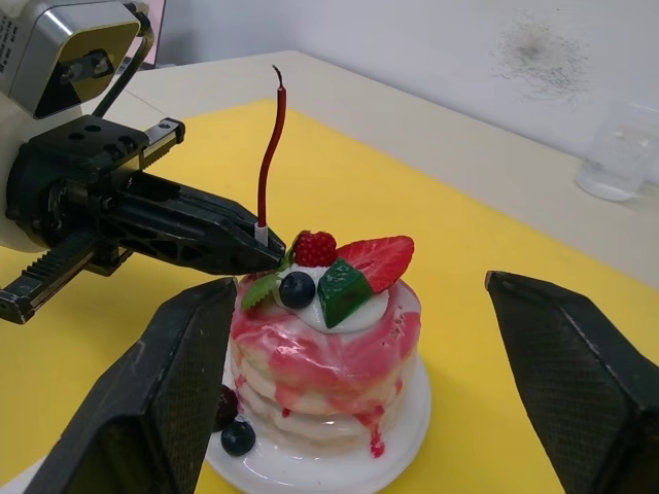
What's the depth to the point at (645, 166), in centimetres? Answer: About 43.7 cm.
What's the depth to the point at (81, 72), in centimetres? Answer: About 13.8 cm.
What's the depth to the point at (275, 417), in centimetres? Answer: About 16.5 cm.
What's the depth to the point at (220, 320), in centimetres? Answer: About 9.0 cm.
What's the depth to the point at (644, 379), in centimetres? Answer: About 5.9 cm.
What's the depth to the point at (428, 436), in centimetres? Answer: About 19.8 cm.
